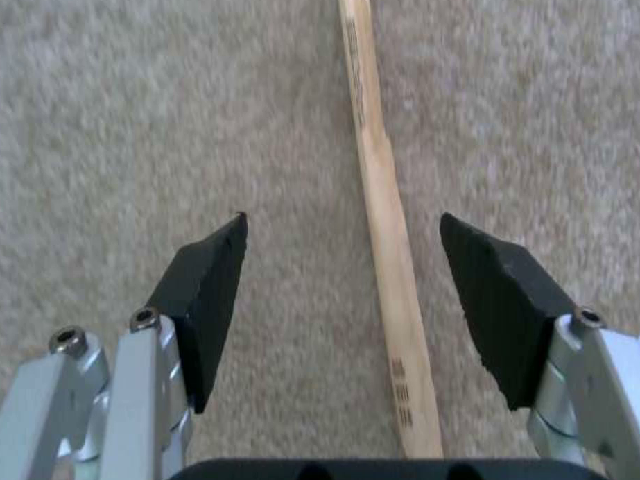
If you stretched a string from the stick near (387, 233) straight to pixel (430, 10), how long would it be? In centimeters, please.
9.2cm
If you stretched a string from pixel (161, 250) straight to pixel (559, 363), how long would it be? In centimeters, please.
15.6cm
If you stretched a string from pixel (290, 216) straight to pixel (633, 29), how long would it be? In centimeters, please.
19.3cm
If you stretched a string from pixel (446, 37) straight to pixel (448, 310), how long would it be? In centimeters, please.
10.4cm
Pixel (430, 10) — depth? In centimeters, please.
17.2cm
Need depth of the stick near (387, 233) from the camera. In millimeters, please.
155mm
